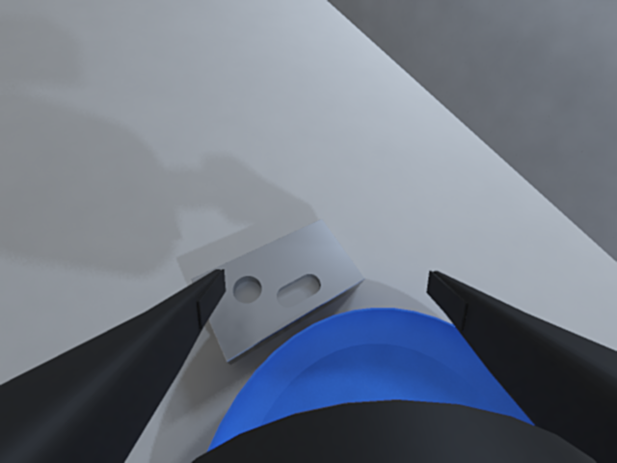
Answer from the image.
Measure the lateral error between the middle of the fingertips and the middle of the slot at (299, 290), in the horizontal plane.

12 mm

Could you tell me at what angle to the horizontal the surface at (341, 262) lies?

0 degrees

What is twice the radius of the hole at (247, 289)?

17 mm

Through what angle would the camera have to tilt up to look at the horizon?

59 degrees

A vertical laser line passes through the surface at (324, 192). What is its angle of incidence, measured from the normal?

0 degrees

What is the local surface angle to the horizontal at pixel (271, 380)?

37 degrees

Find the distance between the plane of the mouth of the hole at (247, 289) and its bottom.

9 mm

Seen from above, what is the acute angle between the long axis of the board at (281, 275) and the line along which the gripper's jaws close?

32 degrees

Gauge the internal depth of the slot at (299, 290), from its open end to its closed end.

5 mm

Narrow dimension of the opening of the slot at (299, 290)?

14 mm

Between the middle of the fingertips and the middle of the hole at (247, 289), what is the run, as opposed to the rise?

41 mm

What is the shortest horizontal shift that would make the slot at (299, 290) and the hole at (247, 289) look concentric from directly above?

31 mm

